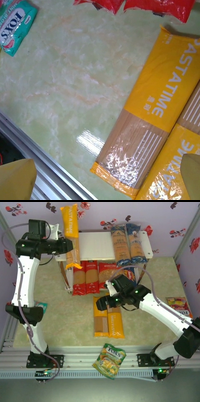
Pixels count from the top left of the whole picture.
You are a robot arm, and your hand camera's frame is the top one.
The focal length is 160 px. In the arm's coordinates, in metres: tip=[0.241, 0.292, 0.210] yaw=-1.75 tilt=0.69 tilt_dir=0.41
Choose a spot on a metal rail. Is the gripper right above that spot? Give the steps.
Metal rail: pixel (23, 142)
Where the gripper would land: (154, 136)
Error right in the image ≈ -0.317 m
Error up in the image ≈ -0.023 m
Image right, in the arm's axes = (cos(yaw), sin(yaw)) = (cos(-1.75), sin(-1.75)) = (-0.178, -0.984)
Image up, in the arm's axes = (-sin(yaw), cos(yaw)) = (0.984, -0.178)
Move = error right × image right + error up × image up = -0.317 × (-0.178, -0.984) + (-0.023) × (0.984, -0.178) = (0.034, 0.316) m
Goal = tip + move = (0.241, 0.292) + (0.034, 0.316) = (0.275, 0.608) m
Length of the move = √(0.034² + 0.316²) = 0.318 m
Lined up (within 0.02 m)? 0.318 ≥ 0.02, so no
